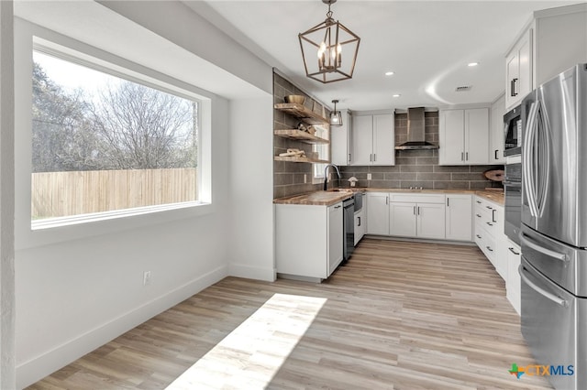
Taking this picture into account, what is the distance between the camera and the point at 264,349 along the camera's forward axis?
2.25 meters

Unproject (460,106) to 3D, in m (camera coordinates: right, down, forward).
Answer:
(2.91, -1.54, 5.67)

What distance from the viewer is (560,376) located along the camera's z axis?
1.67 m

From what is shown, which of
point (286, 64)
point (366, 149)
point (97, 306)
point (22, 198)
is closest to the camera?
point (22, 198)

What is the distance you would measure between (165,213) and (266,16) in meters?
1.83

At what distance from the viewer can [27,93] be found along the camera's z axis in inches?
72.2

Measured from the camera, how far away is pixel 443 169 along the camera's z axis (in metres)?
6.14

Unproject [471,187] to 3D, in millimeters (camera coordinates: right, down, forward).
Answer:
(3265, -143, 5973)

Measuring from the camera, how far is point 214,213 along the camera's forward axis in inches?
143

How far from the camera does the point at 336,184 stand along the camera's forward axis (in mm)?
6621

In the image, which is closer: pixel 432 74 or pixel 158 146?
pixel 158 146

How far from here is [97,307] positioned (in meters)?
2.29

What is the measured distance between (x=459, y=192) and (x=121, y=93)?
5.06m

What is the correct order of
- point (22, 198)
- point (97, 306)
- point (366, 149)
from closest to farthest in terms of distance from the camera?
1. point (22, 198)
2. point (97, 306)
3. point (366, 149)

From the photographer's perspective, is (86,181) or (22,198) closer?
(22,198)

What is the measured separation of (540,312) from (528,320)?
254 millimetres

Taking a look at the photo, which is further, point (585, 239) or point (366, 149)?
point (366, 149)

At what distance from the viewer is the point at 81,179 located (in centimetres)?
228

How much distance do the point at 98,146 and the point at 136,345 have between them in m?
1.46

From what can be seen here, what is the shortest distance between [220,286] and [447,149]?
459 cm

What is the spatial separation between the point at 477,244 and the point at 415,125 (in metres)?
2.29

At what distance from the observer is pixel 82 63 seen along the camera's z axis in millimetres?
2254

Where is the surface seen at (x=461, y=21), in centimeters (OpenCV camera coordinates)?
(135, -139, 261)
